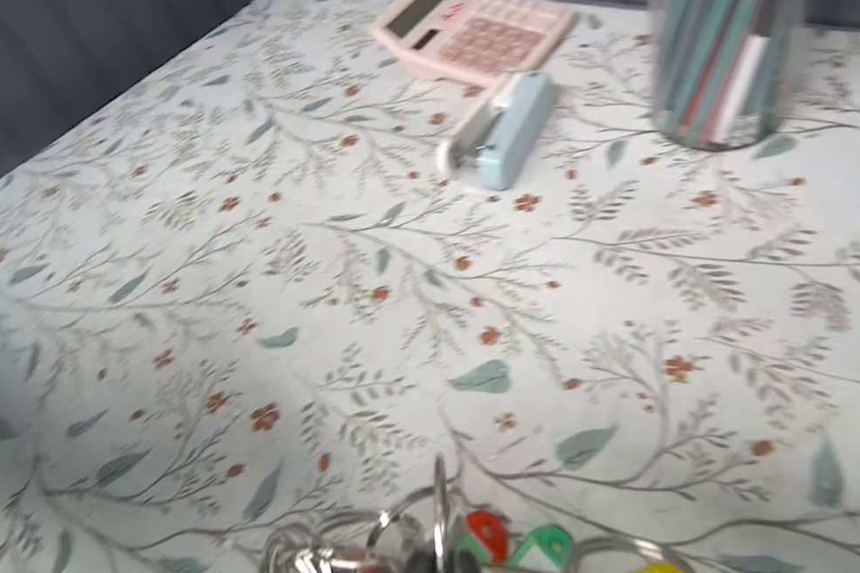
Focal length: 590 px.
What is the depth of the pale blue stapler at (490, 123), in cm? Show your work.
Real span: about 5.1 cm
Opposite edges: (468, 112), (532, 144)
Span in the image = sqrt((532 - 468)^2 + (144 - 112)^2) = 72 px
Distance from the camera = focal length * real span / span in the image = 590 * 5.1 / 72 = 41.8 cm
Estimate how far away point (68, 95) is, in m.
0.675
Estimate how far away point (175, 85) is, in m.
0.636
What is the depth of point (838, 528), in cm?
22.6
